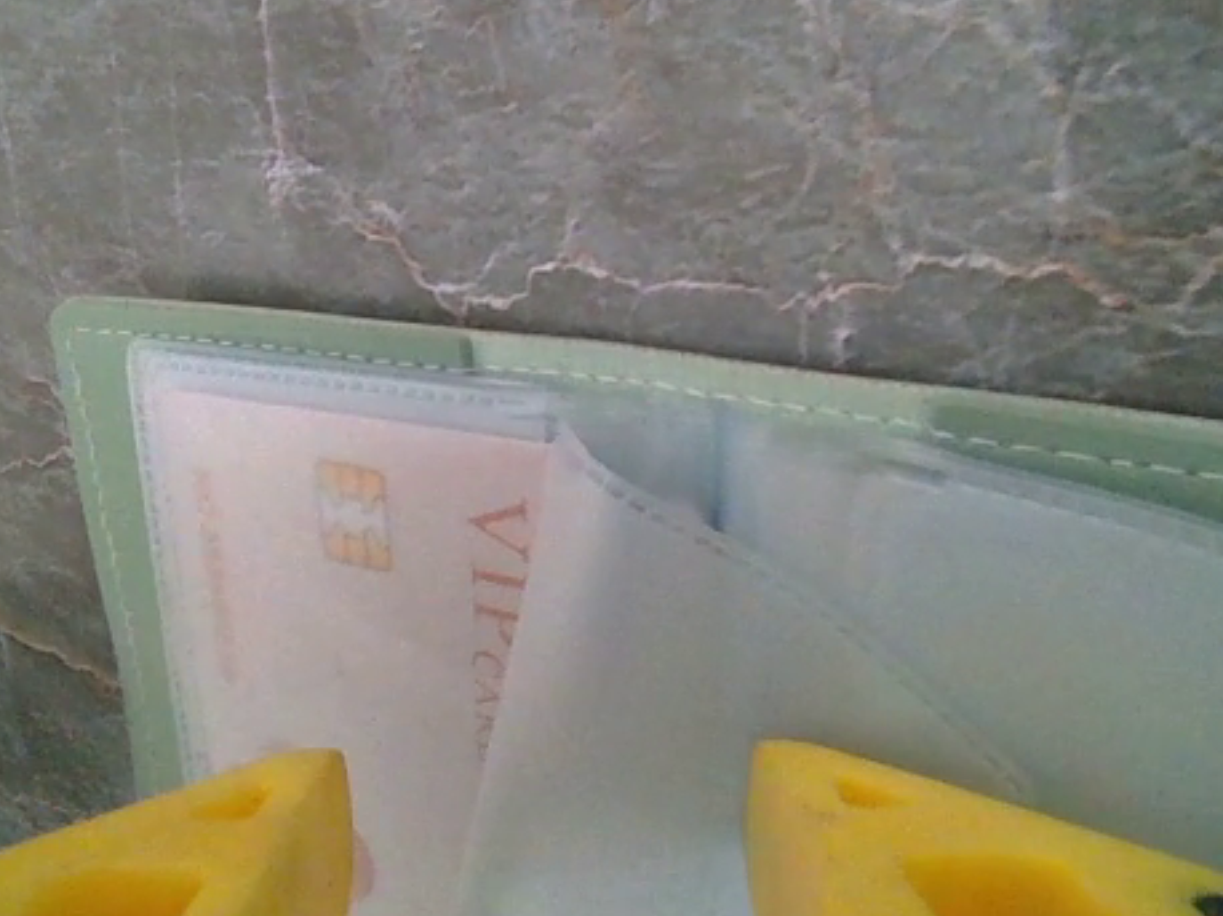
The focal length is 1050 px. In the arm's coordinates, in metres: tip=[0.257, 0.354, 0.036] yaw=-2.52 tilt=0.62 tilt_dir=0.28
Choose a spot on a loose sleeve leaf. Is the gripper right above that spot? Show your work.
Loose sleeve leaf: at (663, 754)
Where the gripper would land: (607, 731)
Offset right in the image ~ 0.007 m
Offset up in the image ~ -0.001 m
Image right, in the arm's axes = (cos(yaw), sin(yaw)) = (cos(-2.52), sin(-2.52)) = (-0.813, -0.582)
Image up, in the arm's axes = (-sin(yaw), cos(yaw)) = (0.582, -0.813)
Move = offset right * image right + offset up * image up = 0.007 * (-0.813, -0.582) + (-0.001) * (0.582, -0.813) = (-0.006, -0.003) m
Goal = tip + move = (0.257, 0.354) + (-0.006, -0.003) = (0.251, 0.351) m
Distance to move = sqrt((-0.006)**2 + (-0.003)**2) = 0.007 m
Lined up (within 0.02 m)? 0.007 < 0.02, so yes
